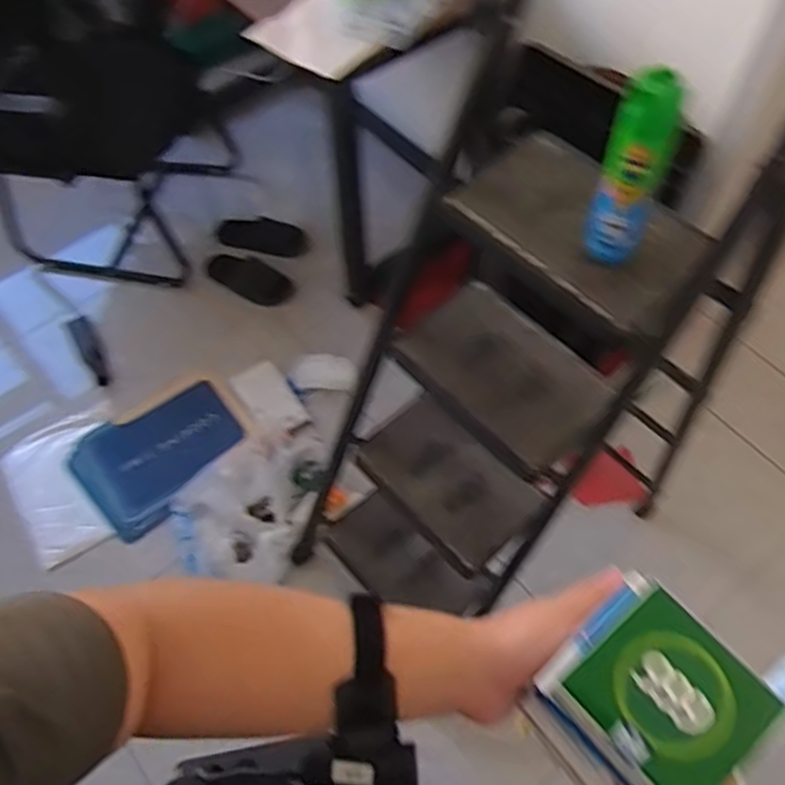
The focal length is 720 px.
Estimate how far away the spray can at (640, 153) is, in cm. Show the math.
Edge pixels: (664, 65), (608, 264)
Physical span ~ 21.7 cm
Span in the image = sqrt((664 - 608)**2 + (264 - 65)**2) = 207 px
Depth = focal length * physical span / span in the image = 720 * 21.7 / 207 = 75.5 cm
